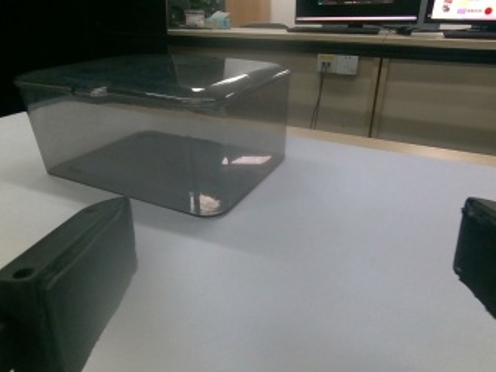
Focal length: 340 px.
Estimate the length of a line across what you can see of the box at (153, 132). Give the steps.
Physical size ≈ 25.6 cm
Endpoints: (32, 126), (284, 140)
Size in the image = √((284 - 32)² + (140 - 126)²) = 252 px
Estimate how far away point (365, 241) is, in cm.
25.5
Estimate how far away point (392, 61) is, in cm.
138.1
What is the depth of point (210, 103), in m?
0.242
